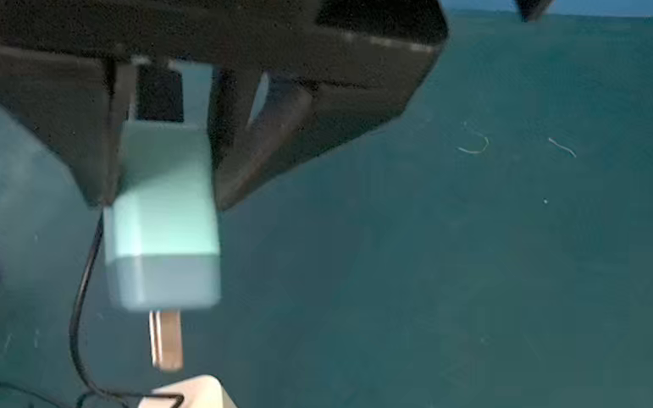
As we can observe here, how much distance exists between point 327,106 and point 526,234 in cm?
23.4

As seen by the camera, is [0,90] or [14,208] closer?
[0,90]

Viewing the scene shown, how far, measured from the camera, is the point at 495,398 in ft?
0.857

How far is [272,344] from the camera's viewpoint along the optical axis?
1.006 ft

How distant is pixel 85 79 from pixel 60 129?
0.048 ft

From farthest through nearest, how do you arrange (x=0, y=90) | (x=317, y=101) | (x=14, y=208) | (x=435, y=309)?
(x=14, y=208) → (x=435, y=309) → (x=317, y=101) → (x=0, y=90)

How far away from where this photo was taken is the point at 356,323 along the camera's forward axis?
305 mm

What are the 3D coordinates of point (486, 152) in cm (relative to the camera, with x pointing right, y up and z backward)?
(10.2, 2.7, -37.2)

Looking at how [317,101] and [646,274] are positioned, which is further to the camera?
[646,274]

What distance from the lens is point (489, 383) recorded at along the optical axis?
267mm

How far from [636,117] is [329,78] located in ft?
1.048

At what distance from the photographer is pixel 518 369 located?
10.59 inches

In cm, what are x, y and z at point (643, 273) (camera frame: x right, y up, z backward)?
(16.3, -3.6, -29.2)

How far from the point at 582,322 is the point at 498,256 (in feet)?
0.185

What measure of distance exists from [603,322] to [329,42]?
0.774 ft

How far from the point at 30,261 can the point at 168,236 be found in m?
0.309

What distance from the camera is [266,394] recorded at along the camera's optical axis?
0.287 m

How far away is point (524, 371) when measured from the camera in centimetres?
26.8

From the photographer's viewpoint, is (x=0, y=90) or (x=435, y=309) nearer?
(x=0, y=90)

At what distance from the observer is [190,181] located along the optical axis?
0.146 metres

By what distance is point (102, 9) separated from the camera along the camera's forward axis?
85mm

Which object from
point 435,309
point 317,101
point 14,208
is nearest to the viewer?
point 317,101

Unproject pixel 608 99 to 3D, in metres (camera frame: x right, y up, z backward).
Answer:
(0.181, 0.059, -0.382)
